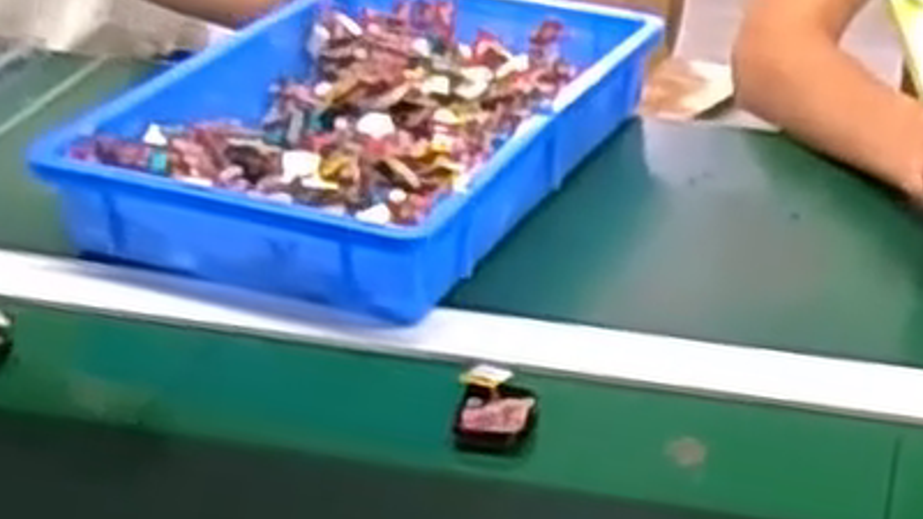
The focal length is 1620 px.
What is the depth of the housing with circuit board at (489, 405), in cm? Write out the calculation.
Edges: (493, 365), (493, 456)
Actual size ~ 4.6 cm
Size in pixels = 456 - 365 = 91 px
Depth = focal length * actual size / size in pixels = 1620 * 4.6 / 91 = 81.9 cm
